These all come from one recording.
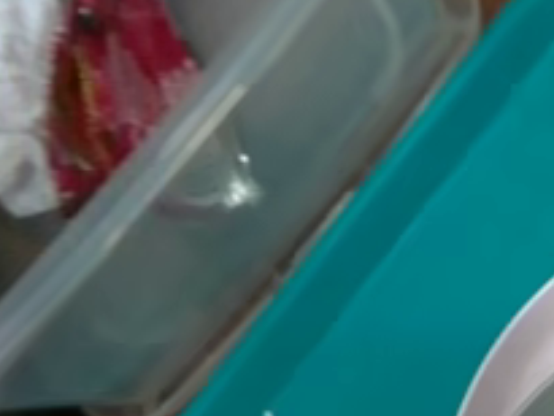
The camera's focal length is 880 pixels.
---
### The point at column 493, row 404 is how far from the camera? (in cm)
It's about 23.7cm away.

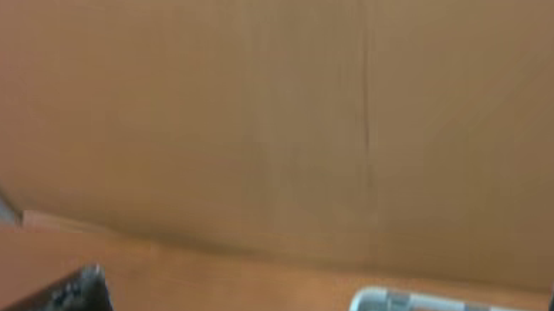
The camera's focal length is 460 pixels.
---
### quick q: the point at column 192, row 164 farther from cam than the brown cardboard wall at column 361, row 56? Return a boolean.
true

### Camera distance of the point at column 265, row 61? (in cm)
I'd estimate 58.7cm.

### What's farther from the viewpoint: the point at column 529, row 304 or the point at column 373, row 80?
My answer is the point at column 529, row 304.

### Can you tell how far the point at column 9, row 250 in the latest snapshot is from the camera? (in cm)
Around 96.4cm.

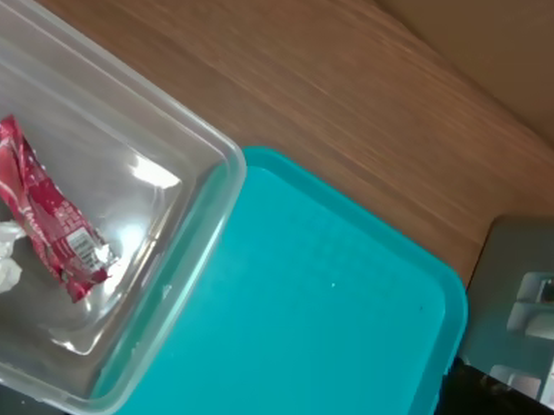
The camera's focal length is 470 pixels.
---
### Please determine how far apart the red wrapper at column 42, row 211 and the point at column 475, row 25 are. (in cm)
About 42.7cm, straight-line.

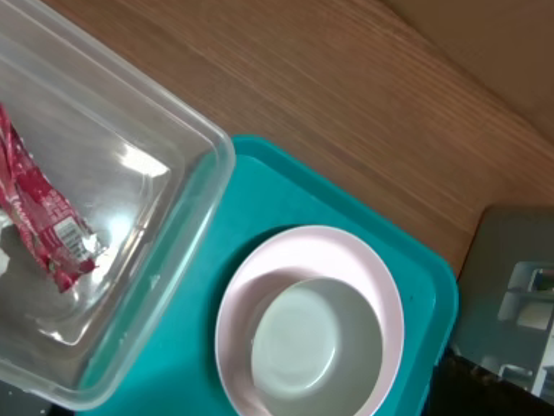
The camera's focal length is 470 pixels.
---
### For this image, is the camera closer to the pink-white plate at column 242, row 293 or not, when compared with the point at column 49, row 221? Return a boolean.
false

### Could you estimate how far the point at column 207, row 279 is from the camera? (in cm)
I'd estimate 38.8cm.

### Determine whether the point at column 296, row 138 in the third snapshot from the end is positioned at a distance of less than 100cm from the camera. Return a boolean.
true

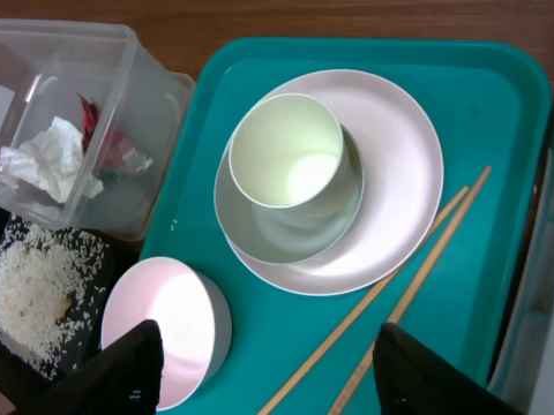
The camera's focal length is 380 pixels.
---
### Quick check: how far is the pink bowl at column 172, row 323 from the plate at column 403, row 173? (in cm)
About 23.7cm apart.

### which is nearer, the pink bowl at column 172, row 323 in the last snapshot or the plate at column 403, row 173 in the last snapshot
The plate, by the look of it.

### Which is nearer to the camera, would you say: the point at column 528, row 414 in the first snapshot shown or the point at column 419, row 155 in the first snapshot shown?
The point at column 528, row 414 in the first snapshot shown.

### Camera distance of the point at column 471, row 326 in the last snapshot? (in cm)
The camera is 25.2cm from the point at column 471, row 326 in the last snapshot.

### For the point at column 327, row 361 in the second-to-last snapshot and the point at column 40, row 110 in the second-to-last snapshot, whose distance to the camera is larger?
The point at column 327, row 361 in the second-to-last snapshot is deeper.

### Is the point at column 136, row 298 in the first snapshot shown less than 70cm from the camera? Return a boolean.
true

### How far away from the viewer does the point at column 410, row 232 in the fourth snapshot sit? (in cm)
49.4cm.

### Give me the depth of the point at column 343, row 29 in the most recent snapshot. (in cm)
I'd estimate 34.7cm.

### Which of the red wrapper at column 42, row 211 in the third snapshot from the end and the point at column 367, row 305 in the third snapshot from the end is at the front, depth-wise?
the red wrapper at column 42, row 211 in the third snapshot from the end

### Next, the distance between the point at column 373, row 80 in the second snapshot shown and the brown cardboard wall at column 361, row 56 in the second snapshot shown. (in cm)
About 3.5cm apart.

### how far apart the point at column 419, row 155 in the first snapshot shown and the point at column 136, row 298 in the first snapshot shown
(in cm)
Close to 9.9cm.

